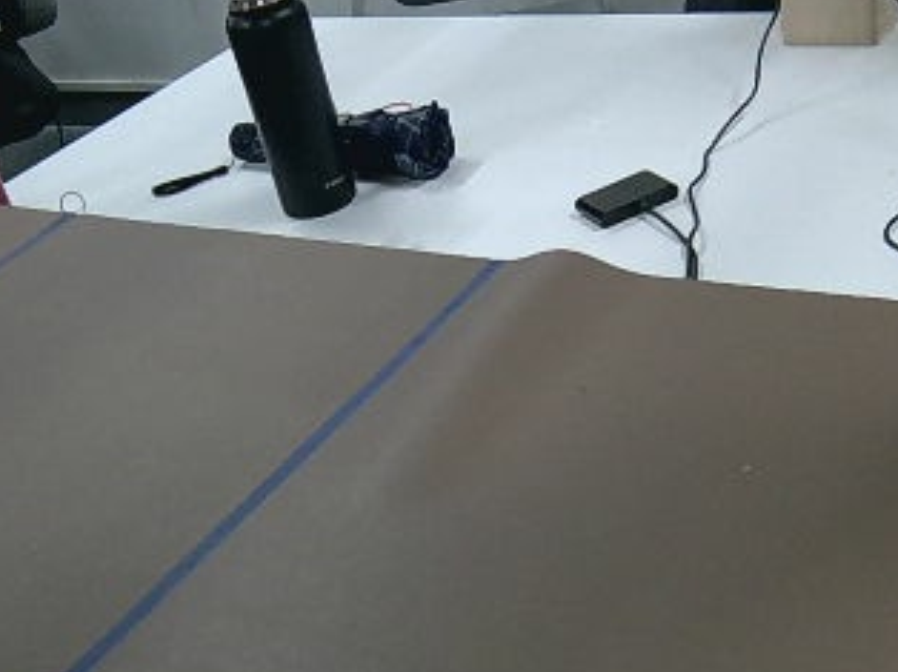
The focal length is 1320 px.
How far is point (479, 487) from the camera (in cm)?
63.8
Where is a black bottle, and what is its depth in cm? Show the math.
Location: (273, 27)
Edge pixels: (246, 95), (322, 70)
Size in the image = sqrt((322 - 246)**2 + (95 - 70)**2) = 80 px
Actual size ~ 6.9 cm
Distance from the camera = focal length * actual size / size in the image = 1320 * 6.9 / 80 = 113.8 cm
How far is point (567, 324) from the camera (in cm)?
74.0
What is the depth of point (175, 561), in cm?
64.0
